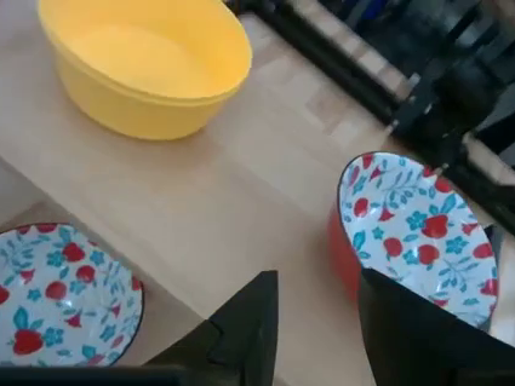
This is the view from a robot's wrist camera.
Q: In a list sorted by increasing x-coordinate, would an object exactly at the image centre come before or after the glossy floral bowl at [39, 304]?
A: After
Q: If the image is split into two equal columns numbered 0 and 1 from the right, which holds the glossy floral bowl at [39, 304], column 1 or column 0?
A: Column 1
